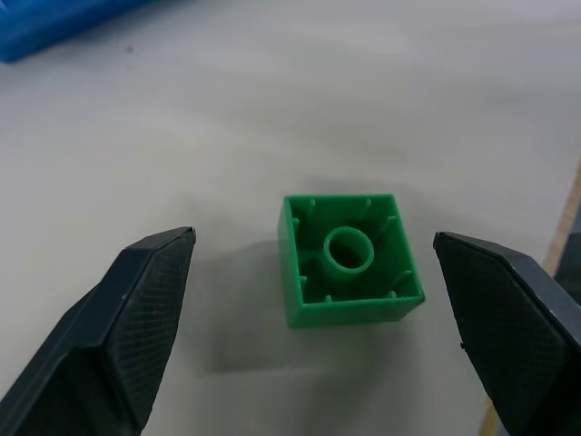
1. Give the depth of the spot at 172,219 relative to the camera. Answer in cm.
11.6 cm
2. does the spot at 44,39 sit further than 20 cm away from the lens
no
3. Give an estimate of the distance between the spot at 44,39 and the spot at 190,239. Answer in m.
0.114 m
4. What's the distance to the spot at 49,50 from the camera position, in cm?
15.7 cm
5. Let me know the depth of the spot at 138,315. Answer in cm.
6.5 cm
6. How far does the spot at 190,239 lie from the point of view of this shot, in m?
0.103 m
